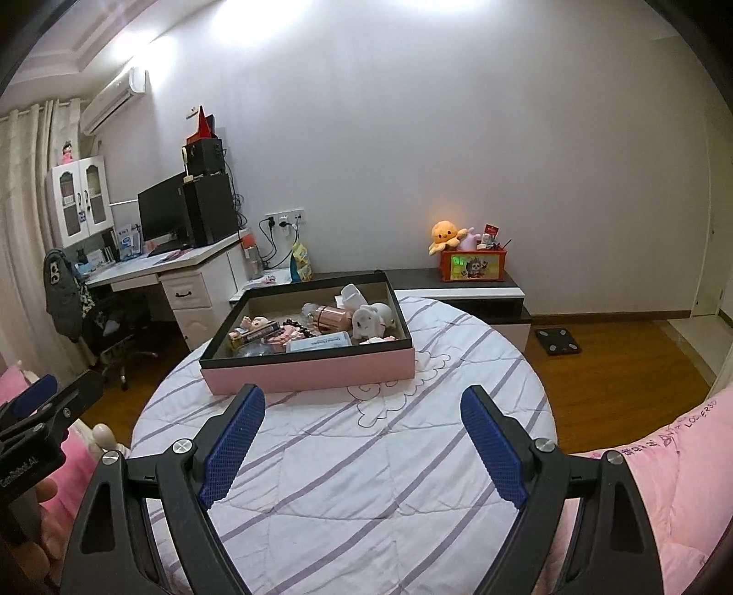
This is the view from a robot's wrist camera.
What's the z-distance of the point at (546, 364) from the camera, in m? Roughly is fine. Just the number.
1.3
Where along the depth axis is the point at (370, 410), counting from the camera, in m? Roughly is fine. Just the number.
0.3
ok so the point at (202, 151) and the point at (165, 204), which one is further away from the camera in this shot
point at (165, 204)
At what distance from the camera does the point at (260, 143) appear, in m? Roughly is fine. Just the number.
1.3
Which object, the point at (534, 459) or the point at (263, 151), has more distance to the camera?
point at (263, 151)
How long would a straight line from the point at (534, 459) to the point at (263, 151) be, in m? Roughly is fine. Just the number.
1.7
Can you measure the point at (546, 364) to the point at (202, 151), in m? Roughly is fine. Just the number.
2.1
